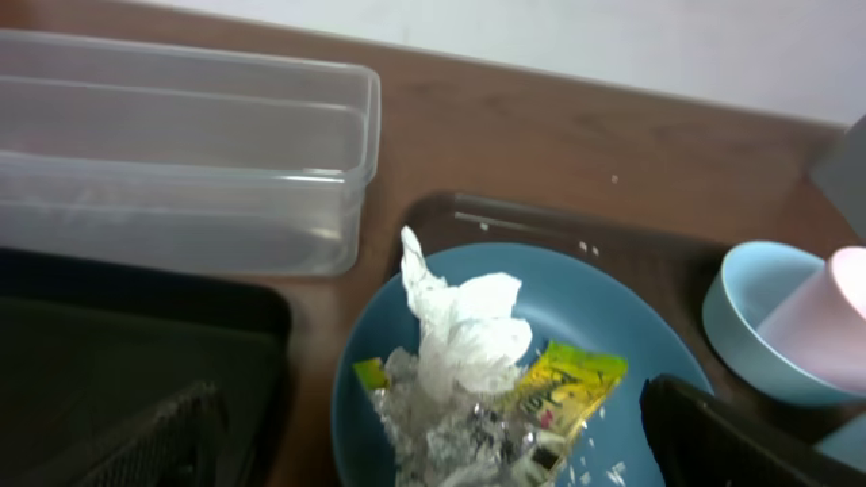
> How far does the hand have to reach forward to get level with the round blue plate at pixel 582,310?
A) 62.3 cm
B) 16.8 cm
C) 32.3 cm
B
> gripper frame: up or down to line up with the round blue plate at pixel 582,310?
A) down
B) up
A
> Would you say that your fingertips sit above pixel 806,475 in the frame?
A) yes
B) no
A
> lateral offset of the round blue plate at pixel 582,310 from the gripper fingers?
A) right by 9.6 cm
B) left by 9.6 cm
A
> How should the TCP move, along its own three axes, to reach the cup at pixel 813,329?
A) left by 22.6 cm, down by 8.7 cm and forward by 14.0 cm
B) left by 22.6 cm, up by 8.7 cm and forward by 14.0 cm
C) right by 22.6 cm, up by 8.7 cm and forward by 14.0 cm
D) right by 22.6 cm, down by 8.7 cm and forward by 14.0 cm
D
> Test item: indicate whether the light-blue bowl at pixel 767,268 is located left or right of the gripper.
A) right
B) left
A
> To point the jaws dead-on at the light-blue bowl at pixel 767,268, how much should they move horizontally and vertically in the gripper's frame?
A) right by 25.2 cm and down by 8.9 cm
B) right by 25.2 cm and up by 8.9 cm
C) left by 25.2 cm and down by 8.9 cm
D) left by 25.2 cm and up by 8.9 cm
A
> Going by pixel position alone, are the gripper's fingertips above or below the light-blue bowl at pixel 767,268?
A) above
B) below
B
